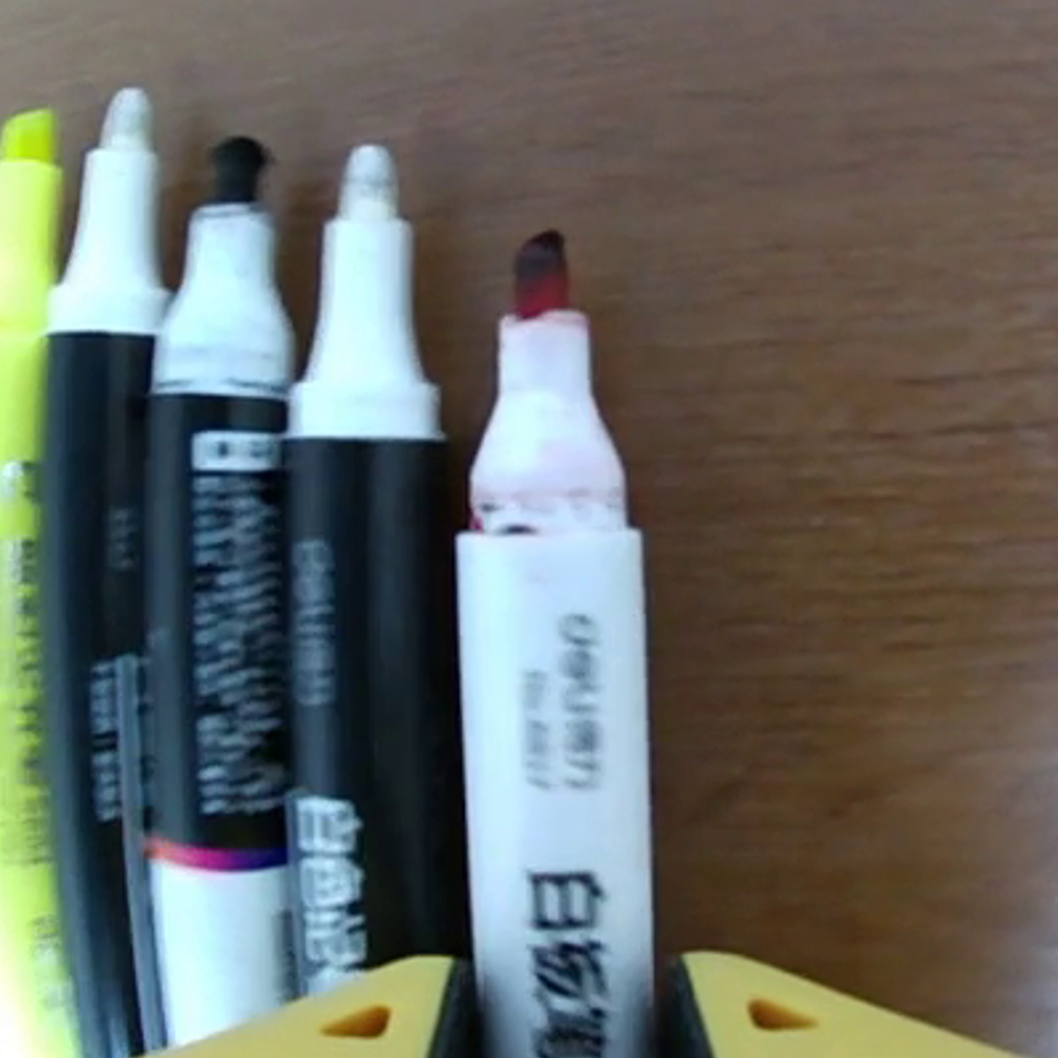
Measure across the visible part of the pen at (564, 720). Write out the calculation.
Physical size ~ 1.4 cm
Edges: (462, 724), (645, 718)
Size in the image = sqrt((645 - 462)**2 + (724 - 718)**2) = 183 px
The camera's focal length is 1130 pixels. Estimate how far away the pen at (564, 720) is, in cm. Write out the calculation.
Distance = focal length * physical size / size in the image = 1130 * 1.4 / 183 = 8.6 cm
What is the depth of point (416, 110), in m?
0.108
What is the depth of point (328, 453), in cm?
9.4
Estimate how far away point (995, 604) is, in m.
0.092
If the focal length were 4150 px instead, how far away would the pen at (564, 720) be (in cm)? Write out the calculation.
Distance = focal length * physical size / size in the image = 4150 * 1.4 / 183 = 31.7 cm
